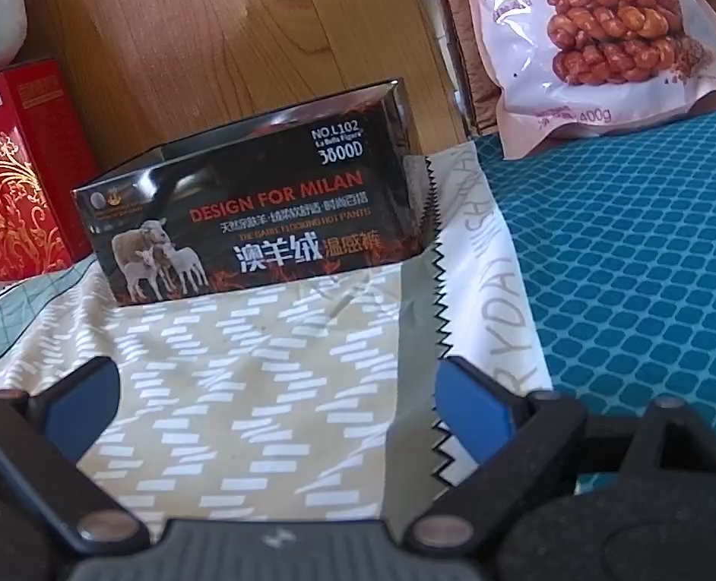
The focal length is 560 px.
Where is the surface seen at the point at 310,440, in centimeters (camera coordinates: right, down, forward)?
(-1.5, 5.2, 19.2)

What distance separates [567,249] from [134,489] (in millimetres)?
211

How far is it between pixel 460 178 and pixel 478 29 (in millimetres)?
122

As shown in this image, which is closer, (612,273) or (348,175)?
(612,273)

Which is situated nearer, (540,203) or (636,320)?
(636,320)

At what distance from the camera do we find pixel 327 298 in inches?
11.00

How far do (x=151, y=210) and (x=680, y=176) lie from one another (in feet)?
0.988

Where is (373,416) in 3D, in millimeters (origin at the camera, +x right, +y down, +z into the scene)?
(6, 44, 195)

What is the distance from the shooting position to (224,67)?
0.488 m

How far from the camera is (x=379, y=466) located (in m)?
0.167

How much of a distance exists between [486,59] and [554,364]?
286 mm

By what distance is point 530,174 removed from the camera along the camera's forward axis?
33.7 cm

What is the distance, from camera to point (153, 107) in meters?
0.513

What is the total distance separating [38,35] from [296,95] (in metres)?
0.285

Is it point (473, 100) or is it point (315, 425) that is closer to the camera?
point (315, 425)

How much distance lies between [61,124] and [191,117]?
13.1 centimetres

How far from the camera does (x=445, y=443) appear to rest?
0.542 ft

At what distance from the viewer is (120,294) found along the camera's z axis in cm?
34.5

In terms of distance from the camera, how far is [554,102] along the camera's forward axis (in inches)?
14.53

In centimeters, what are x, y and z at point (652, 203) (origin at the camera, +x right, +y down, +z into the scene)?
(15.2, -4.0, 26.1)

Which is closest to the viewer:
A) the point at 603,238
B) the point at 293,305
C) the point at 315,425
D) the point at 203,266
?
the point at 315,425

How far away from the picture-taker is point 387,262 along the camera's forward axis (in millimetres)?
303

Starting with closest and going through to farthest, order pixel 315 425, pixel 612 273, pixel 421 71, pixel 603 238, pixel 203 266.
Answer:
pixel 315 425 → pixel 612 273 → pixel 603 238 → pixel 203 266 → pixel 421 71
